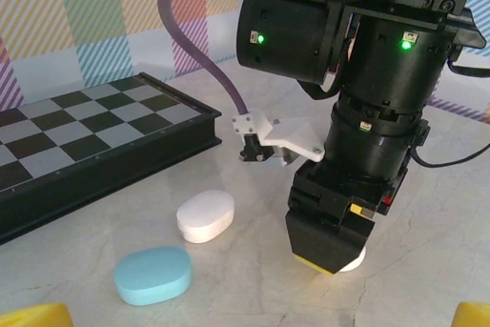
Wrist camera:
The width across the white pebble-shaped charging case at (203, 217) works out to 6 centimetres.
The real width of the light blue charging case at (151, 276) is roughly 6 centimetres.
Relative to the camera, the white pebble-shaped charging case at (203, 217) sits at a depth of 34 centimetres.
